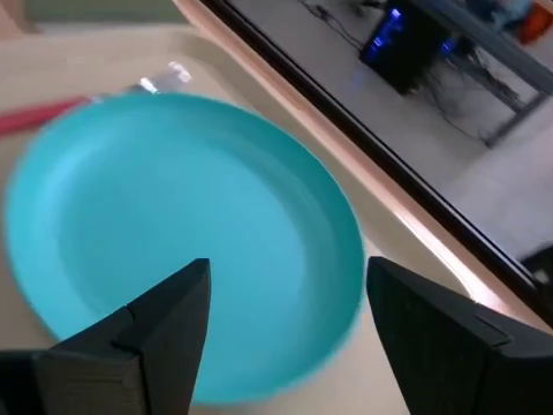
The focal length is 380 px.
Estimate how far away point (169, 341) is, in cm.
6.9
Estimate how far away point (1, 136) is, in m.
0.273
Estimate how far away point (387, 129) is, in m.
2.350
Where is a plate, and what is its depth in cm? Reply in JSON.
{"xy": [163, 180], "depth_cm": 29.7}
